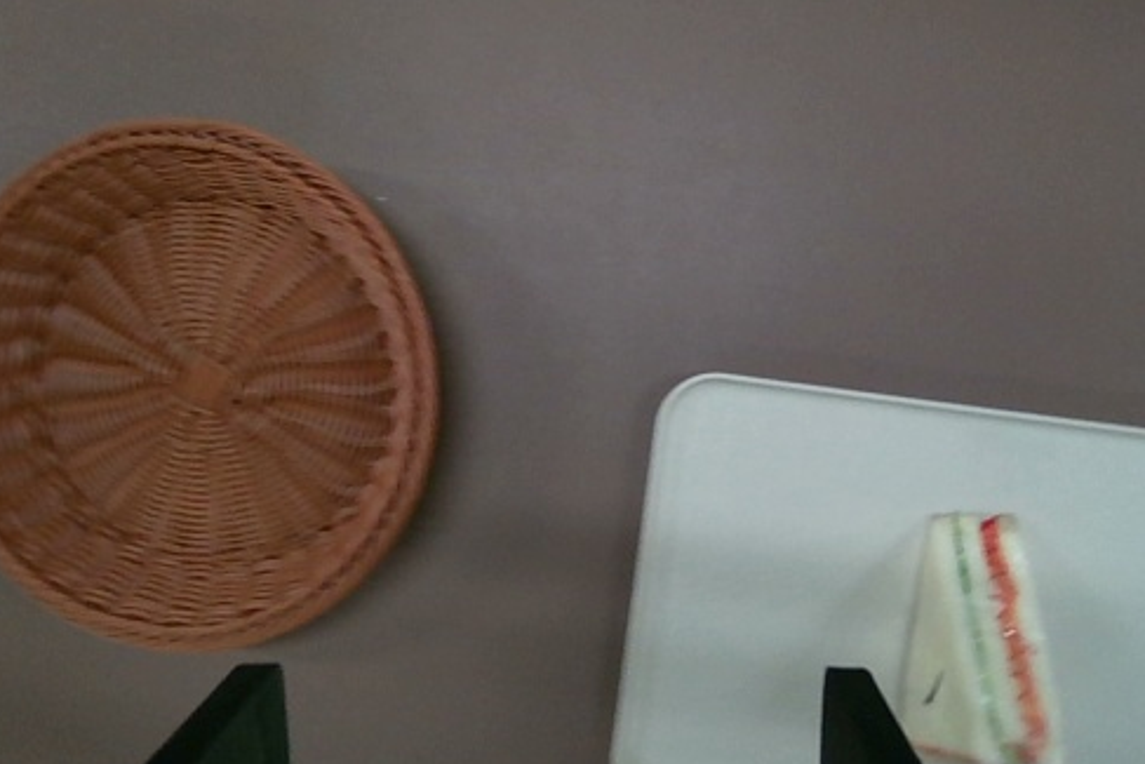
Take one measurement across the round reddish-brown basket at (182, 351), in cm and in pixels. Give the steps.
Actual span ≈ 28.9 cm
Edges: (182, 121), (182, 647)
Span in pixels = 647 − 121 = 526 px
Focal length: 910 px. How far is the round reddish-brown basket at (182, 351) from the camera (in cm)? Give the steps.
Distance = focal length × actual span / span in pixels = 910 × 28.9 / 526 = 50.0 cm
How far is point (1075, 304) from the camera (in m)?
0.527
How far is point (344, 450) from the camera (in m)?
0.535
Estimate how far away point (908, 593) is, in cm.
53.8
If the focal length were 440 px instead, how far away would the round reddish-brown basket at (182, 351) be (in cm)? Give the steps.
Distance = focal length × actual span / span in pixels = 440 × 28.9 / 526 = 24.2 cm
